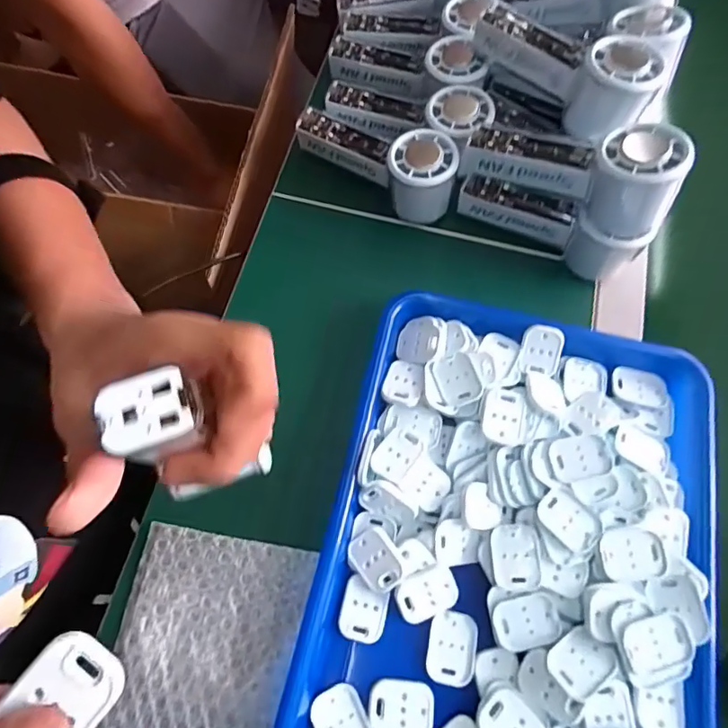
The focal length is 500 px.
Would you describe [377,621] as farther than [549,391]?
No

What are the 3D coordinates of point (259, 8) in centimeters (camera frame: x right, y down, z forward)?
(-17.7, -60.2, 82.1)

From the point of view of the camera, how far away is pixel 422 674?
0.331 m

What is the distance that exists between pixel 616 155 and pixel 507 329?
0.140m

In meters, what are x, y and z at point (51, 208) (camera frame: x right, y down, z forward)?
(-0.190, -0.095, 0.300)

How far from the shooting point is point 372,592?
1.121ft

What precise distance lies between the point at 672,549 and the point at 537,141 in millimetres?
298

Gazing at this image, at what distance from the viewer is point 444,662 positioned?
0.331m

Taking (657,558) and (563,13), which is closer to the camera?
(657,558)

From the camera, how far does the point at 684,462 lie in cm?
37.9

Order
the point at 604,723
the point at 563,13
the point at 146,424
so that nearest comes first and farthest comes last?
1. the point at 146,424
2. the point at 604,723
3. the point at 563,13

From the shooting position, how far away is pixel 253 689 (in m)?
0.325

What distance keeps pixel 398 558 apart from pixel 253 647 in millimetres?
112

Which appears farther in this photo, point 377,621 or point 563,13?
point 563,13

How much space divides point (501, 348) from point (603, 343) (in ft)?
0.250

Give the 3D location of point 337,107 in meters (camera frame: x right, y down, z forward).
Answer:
(-0.024, -0.237, 0.452)

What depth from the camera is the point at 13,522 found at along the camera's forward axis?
301 millimetres

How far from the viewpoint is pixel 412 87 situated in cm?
45.2

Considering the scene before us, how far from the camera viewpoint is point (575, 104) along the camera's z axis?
0.392 m

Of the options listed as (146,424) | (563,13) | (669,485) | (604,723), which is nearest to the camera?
(146,424)

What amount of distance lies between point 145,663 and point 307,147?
422mm

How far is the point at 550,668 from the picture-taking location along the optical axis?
1.026 ft
